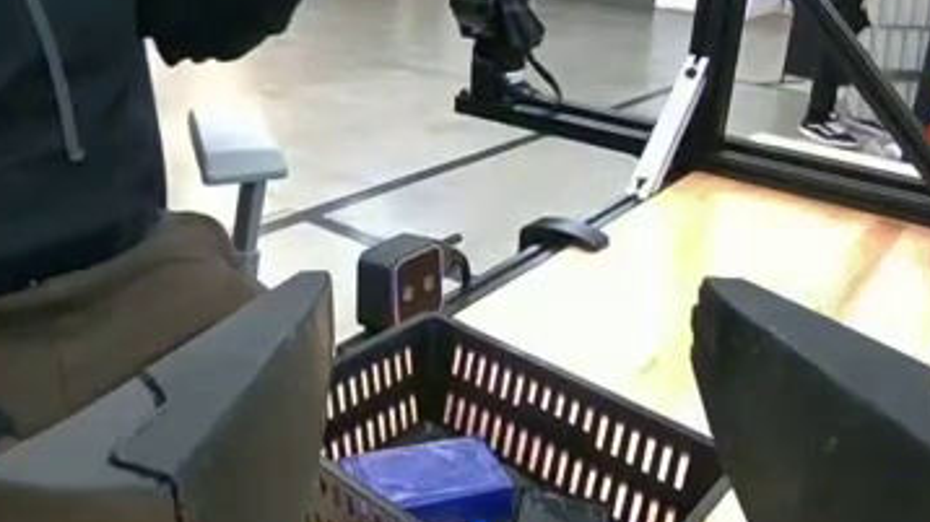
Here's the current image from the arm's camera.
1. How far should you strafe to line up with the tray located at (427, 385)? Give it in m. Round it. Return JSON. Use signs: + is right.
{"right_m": -0.01}
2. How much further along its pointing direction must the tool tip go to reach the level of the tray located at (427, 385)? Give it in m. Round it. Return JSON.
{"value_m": 0.23}
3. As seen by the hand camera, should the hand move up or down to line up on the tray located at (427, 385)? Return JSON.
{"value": "down"}
